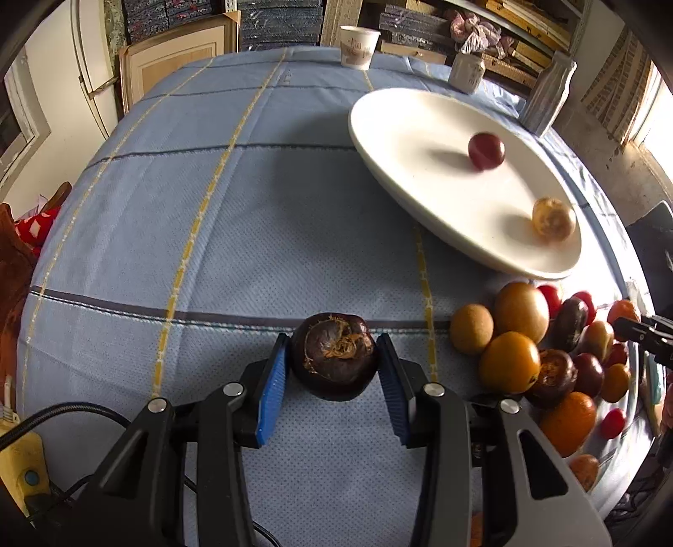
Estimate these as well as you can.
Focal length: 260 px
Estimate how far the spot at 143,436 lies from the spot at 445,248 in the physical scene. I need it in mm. 196 mm
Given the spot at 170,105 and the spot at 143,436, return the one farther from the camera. The spot at 170,105
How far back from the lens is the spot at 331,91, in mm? 284 mm
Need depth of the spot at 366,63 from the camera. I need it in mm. 349 mm
